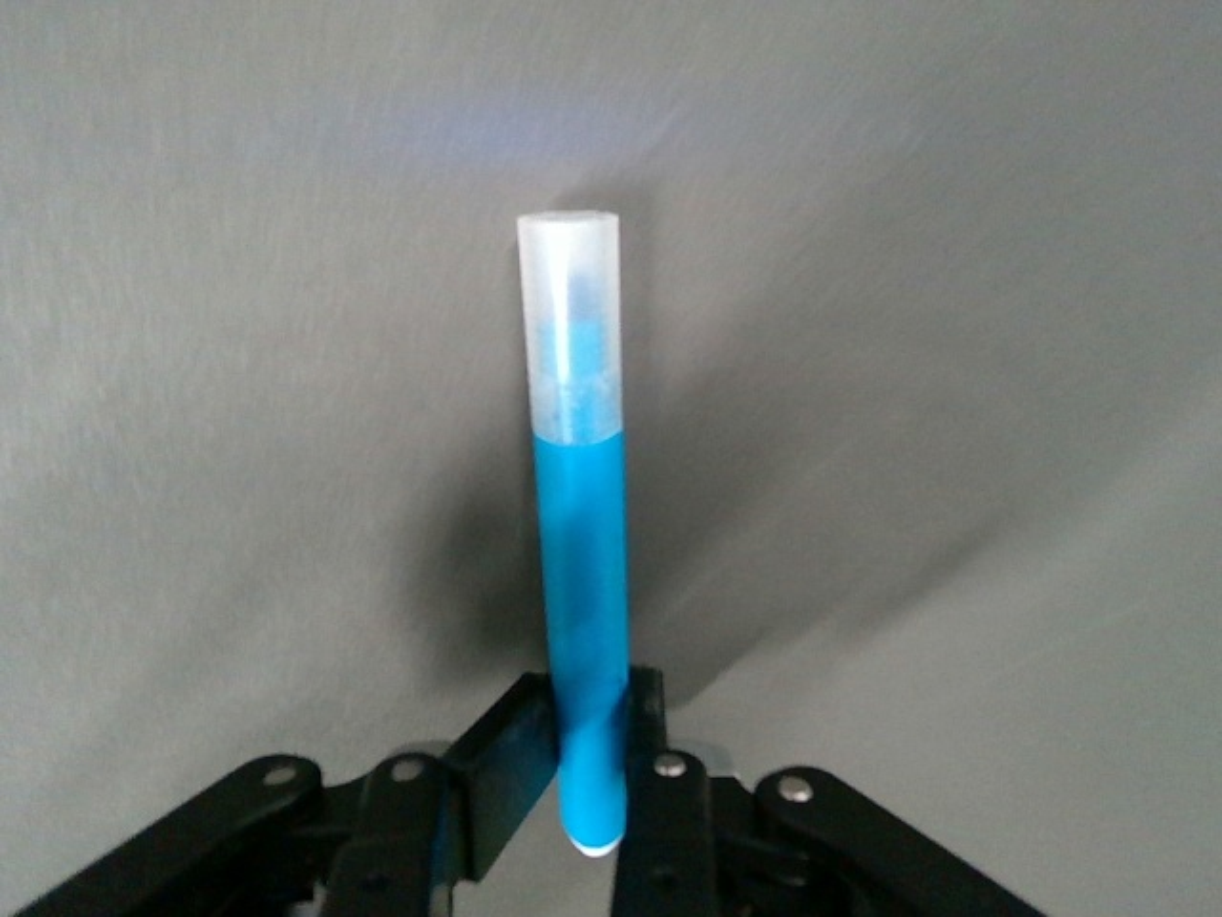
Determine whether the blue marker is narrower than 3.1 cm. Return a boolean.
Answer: true
